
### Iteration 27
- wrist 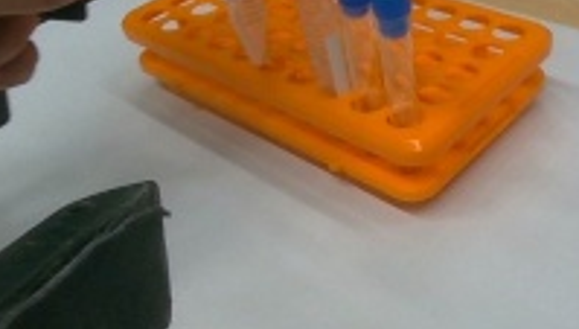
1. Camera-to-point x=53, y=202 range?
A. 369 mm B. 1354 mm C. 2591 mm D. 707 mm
A. 369 mm
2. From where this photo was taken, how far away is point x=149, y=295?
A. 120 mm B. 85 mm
B. 85 mm
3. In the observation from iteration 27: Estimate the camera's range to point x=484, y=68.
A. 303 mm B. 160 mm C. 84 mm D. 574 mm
A. 303 mm

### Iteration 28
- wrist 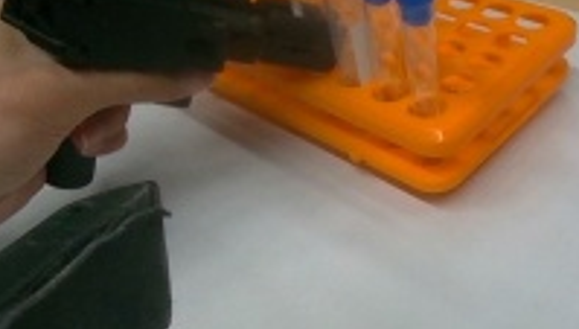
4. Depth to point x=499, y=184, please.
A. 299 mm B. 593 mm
A. 299 mm
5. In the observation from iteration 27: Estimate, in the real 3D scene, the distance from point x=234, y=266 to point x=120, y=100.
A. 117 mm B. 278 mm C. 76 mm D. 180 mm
D. 180 mm

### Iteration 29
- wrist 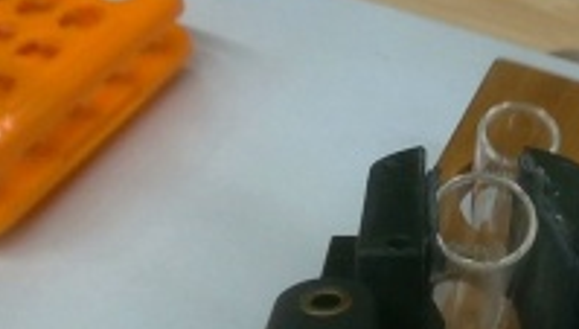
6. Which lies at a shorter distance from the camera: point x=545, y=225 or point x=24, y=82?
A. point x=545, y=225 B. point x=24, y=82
A. point x=545, y=225
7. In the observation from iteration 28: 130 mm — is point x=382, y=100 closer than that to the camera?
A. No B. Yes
A. No

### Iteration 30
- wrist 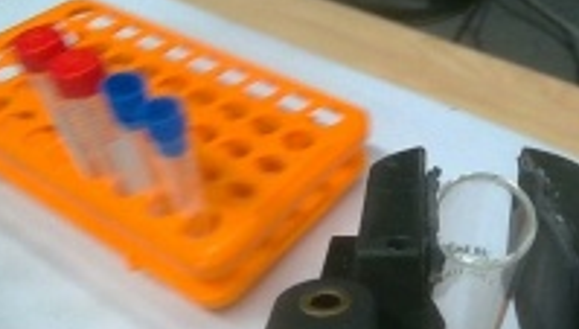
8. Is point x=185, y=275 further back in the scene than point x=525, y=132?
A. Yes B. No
B. No
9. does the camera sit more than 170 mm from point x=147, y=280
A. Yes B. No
A. Yes

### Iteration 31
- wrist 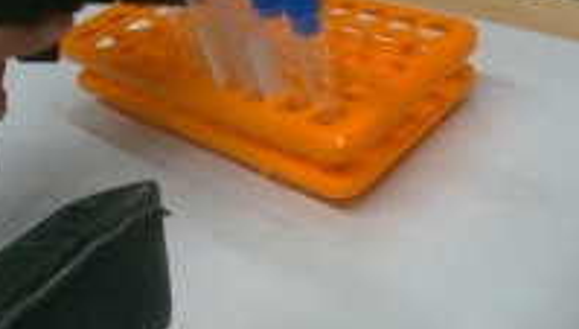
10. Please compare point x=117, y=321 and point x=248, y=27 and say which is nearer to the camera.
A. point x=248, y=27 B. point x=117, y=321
B. point x=117, y=321
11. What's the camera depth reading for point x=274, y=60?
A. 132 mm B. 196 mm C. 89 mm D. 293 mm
D. 293 mm
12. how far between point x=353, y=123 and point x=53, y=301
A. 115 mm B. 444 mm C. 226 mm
C. 226 mm
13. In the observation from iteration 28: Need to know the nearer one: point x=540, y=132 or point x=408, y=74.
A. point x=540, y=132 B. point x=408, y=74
B. point x=408, y=74
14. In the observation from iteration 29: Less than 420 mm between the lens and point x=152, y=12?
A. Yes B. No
A. Yes
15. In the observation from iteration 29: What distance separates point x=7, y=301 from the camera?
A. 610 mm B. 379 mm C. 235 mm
C. 235 mm
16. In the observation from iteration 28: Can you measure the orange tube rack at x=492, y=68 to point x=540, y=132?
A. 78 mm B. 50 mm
B. 50 mm
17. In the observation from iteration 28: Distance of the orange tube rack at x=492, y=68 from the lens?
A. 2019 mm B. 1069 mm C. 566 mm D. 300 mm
D. 300 mm
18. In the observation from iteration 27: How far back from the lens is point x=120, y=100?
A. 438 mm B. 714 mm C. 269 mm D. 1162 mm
A. 438 mm
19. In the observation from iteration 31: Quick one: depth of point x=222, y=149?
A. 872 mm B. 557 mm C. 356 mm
C. 356 mm
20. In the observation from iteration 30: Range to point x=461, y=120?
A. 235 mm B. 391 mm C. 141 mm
B. 391 mm
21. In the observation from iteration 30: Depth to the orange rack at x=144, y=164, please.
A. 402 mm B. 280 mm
B. 280 mm
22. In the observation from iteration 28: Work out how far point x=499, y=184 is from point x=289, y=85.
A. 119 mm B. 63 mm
A. 119 mm
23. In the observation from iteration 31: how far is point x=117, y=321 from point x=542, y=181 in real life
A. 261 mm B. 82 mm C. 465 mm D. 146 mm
A. 261 mm
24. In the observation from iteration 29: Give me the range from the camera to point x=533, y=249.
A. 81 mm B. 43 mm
A. 81 mm
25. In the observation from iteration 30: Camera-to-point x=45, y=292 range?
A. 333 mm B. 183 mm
A. 333 mm
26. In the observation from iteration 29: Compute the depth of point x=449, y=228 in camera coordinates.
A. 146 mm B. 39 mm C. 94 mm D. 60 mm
C. 94 mm
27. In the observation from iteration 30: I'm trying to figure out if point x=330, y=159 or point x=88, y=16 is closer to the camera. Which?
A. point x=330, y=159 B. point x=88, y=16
A. point x=330, y=159
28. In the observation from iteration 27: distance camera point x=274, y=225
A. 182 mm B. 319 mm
B. 319 mm
